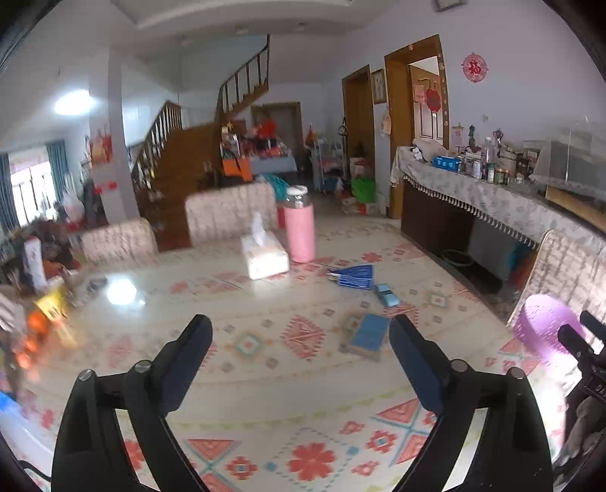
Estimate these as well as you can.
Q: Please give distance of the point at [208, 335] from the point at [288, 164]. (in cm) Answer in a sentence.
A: The vector from the point at [208, 335] to the point at [288, 164] has a length of 306.3 centimeters.
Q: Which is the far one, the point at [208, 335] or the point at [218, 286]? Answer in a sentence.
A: Of the point at [208, 335] and the point at [218, 286], the camera is farther from the point at [218, 286].
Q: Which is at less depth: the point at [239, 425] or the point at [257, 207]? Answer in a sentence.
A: Of the point at [239, 425] and the point at [257, 207], the shallower in depth is the point at [239, 425].
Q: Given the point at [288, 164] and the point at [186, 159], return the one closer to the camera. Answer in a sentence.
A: From the camera's viewpoint, the closer of the point at [288, 164] and the point at [186, 159] is the point at [288, 164].
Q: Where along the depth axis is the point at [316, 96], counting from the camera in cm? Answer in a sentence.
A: In this image, the depth of the point at [316, 96] is roughly 418.9 centimeters.
